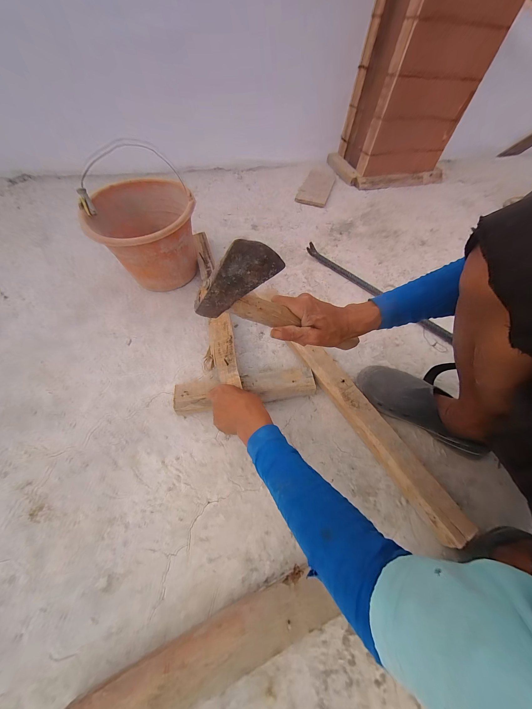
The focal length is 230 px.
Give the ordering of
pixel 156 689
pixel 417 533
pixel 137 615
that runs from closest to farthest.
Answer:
pixel 156 689, pixel 137 615, pixel 417 533

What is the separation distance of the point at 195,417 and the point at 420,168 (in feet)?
4.966

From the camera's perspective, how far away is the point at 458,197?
3.472 feet

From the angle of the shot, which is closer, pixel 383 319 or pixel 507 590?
pixel 507 590

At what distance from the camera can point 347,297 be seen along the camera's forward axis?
2.276 ft

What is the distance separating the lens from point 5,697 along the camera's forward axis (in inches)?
11.31

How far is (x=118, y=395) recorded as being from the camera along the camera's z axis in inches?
19.42

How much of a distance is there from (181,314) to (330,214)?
0.746 meters

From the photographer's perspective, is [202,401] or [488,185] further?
[488,185]

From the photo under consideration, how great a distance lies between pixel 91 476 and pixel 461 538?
63.8 centimetres

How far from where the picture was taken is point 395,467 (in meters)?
0.414

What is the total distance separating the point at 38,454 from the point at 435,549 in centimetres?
72.8

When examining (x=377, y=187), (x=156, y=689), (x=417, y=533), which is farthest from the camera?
(x=377, y=187)

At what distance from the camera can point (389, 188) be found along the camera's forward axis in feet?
3.527

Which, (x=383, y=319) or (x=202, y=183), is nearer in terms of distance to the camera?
(x=383, y=319)

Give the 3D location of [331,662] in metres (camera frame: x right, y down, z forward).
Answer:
(0.091, 0.430, 0.317)

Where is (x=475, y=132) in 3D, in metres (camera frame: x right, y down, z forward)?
(1.136, -1.200, 1.229)

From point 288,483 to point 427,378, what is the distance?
454mm

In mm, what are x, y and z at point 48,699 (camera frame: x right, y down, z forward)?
(-276, 437, 288)

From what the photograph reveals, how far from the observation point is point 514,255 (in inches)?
6.24

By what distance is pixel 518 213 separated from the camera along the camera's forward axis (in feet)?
0.498

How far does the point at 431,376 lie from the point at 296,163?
1332 mm

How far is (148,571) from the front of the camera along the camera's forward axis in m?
0.359
